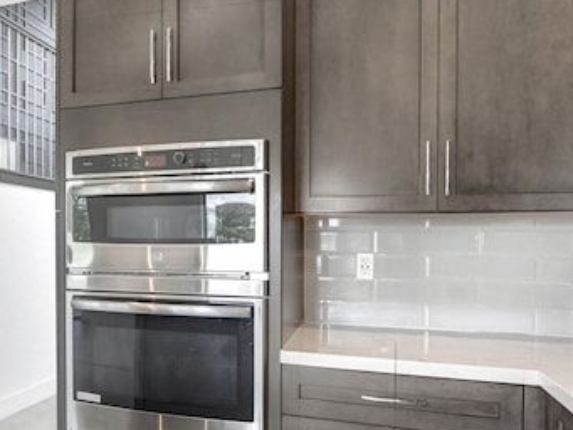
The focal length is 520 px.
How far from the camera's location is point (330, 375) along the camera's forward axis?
5.77 feet

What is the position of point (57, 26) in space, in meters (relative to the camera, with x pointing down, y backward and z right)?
(-0.76, -2.03, -0.92)

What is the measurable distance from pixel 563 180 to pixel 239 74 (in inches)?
45.1

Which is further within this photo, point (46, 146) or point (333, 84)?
point (46, 146)

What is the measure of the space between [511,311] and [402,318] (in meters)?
0.41

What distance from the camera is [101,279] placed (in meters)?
1.90

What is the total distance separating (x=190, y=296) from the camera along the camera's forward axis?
5.98 feet

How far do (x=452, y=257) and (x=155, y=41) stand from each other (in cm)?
146

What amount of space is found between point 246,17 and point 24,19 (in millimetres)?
3028

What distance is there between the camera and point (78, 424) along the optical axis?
76.0 inches

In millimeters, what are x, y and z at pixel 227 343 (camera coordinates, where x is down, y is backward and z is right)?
(445, -1798, -209)

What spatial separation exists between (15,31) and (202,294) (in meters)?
3.25

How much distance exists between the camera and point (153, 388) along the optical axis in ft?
6.10

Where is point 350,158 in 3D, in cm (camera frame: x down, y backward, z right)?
(-21, -197, 23)

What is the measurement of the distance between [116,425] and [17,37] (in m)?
3.33

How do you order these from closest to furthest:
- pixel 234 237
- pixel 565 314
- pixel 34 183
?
pixel 234 237 < pixel 565 314 < pixel 34 183

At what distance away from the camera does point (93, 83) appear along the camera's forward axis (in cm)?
199

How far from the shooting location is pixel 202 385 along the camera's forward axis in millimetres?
1818

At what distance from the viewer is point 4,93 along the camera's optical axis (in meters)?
3.70

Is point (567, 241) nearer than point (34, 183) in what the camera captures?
Yes

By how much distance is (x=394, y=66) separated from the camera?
1.95 m

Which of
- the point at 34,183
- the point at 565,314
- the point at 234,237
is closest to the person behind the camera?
the point at 234,237

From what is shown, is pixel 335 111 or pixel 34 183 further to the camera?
pixel 34 183
